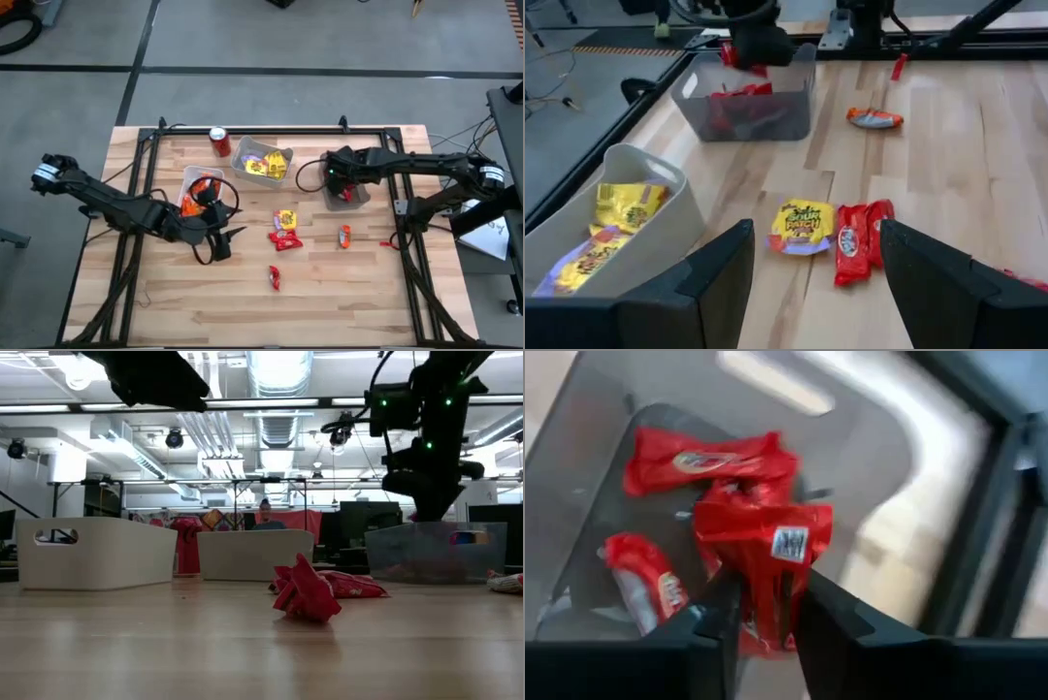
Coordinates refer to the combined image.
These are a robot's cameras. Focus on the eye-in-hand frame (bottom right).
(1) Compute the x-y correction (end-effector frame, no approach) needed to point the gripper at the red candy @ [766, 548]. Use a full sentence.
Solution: The planar move that aligns the end effector with the red candy @ [766, 548] is 0.3 cm left and 2.0 cm up.
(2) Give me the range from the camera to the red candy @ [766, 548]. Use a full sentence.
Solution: In camera coordinates, the red candy @ [766, 548] has a depth of 8.4 cm.
